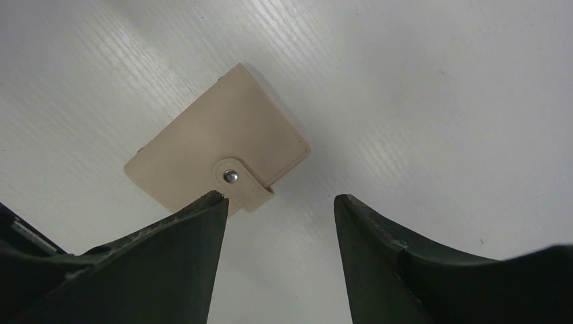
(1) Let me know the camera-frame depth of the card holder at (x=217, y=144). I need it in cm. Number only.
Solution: 20.4
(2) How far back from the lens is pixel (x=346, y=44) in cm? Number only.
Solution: 19.1
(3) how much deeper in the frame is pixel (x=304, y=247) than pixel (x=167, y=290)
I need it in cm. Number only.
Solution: 16.7
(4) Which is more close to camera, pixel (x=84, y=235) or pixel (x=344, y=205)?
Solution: pixel (x=344, y=205)
